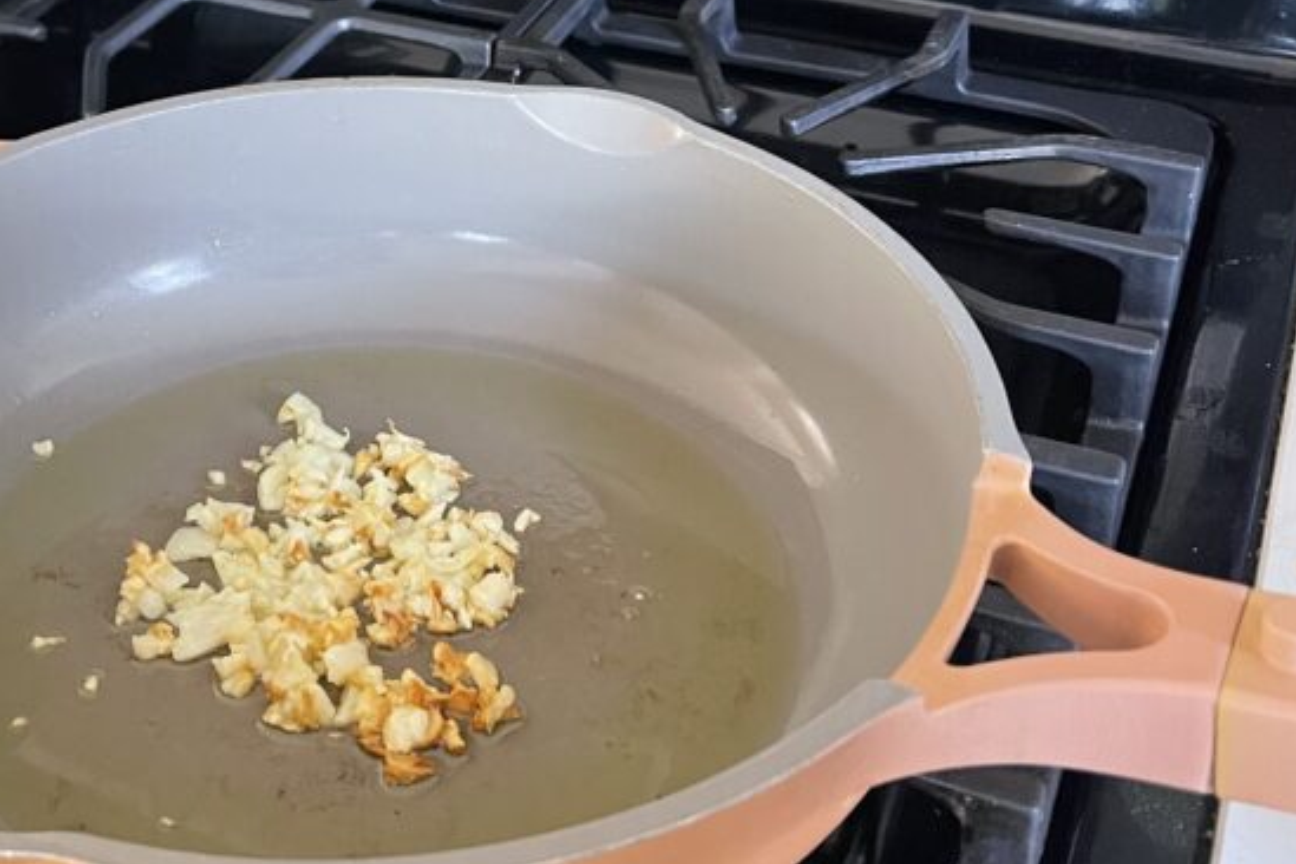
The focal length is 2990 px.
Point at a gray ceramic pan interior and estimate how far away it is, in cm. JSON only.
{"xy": [345, 296], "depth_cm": 71.8}
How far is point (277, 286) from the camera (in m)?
0.719
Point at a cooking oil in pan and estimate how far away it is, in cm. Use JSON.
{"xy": [577, 643], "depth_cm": 61.0}
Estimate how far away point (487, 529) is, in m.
0.632
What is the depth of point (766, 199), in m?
0.675
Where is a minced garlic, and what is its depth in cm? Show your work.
Location: (338, 593)
Edge pixels: (135, 544), (494, 626)
Size in pixels = √((494 − 135)² + (626 − 544)²) = 368 px
Real size ≈ 7.6 cm
Depth = focal length × real size / size in pixels = 2990 × 7.6 / 368 = 61.8 cm
